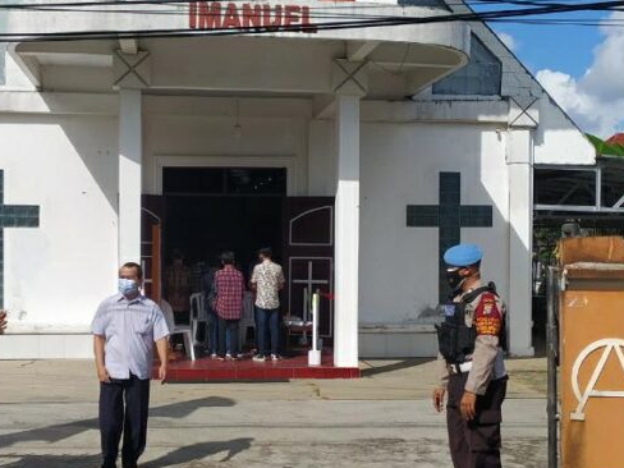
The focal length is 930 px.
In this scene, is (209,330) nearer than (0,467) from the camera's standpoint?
No

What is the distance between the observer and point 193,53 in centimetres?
1276

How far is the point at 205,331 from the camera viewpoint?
14.3m

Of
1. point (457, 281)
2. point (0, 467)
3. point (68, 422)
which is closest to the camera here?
point (457, 281)

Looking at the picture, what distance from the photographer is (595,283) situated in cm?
605

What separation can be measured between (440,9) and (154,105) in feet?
15.4

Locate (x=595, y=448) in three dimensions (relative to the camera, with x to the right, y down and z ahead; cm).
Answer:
(185, 140, 604)

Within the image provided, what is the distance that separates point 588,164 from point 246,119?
5.64m

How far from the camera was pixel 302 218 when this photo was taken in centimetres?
1444

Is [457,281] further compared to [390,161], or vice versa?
[390,161]

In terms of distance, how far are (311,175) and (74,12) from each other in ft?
16.3

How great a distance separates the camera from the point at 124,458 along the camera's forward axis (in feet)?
23.1

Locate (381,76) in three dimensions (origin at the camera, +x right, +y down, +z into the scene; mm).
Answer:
(1071, -2427, 14373)

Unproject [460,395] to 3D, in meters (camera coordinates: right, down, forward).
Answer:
(0.92, 1.00, 5.73)

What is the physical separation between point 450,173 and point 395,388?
436cm

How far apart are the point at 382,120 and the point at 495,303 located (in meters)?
9.35

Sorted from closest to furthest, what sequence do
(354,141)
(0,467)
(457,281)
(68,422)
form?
(457,281) → (0,467) → (68,422) → (354,141)

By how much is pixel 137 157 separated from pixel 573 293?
7.84 meters

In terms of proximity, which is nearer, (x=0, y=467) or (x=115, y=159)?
(x=0, y=467)

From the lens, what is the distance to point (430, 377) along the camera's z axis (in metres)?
12.8

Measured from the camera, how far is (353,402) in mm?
10645

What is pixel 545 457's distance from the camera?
25.5ft

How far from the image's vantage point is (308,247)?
14413 millimetres
